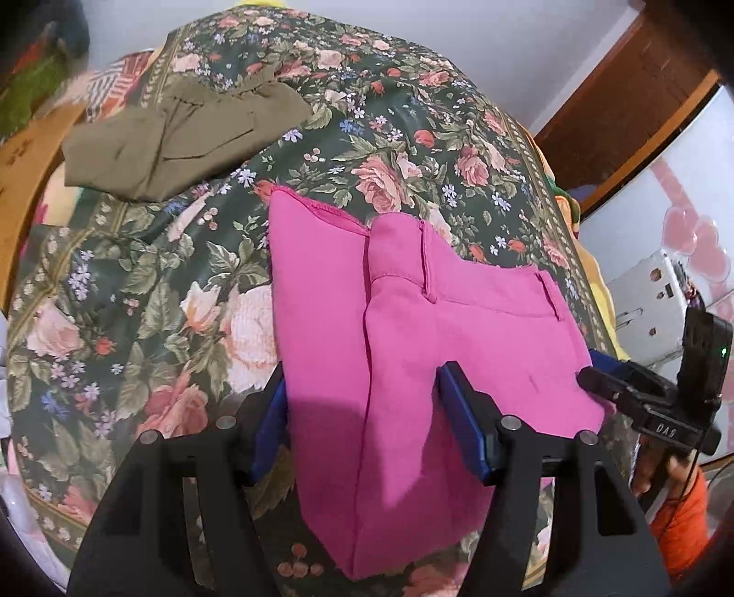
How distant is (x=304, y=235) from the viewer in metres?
0.14

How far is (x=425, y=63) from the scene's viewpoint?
16.30 inches

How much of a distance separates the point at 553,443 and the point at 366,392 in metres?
0.07

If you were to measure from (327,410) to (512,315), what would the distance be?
13.9 cm

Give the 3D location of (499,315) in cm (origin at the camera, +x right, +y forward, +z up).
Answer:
(8.2, 16.3, -1.2)

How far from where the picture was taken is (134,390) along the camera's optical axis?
4.41 inches

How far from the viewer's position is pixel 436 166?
26.8cm

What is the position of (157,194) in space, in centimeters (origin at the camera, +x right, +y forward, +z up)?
(-22.1, 21.9, 10.5)

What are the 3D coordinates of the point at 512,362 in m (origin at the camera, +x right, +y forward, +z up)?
(0.086, 0.148, -0.039)

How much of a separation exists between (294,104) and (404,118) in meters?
0.13

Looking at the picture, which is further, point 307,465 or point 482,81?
point 482,81

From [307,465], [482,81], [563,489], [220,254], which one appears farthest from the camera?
[482,81]

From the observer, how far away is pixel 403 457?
0.294 feet

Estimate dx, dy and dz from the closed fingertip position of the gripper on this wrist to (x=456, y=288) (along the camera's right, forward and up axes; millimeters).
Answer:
(48, 16, 39)

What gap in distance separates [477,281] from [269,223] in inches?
4.90

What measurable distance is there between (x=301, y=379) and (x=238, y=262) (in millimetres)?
96

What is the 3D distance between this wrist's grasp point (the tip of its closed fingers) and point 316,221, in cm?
8.0

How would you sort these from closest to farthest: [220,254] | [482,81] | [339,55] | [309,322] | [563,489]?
1. [563,489]
2. [309,322]
3. [220,254]
4. [339,55]
5. [482,81]

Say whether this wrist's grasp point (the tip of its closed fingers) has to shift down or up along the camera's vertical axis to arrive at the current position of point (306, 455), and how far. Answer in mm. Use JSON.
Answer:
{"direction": "down", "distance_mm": 23}

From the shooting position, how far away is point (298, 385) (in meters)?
0.10

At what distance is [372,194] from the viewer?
0.20 m

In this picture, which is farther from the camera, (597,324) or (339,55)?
(339,55)

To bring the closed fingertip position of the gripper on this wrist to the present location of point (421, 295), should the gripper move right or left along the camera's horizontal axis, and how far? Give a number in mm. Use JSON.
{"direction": "right", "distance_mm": 24}

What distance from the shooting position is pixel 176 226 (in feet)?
0.60

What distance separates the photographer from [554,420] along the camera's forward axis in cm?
14.1

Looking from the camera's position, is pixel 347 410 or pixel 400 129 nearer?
pixel 347 410

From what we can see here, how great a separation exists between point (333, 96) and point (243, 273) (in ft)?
0.72
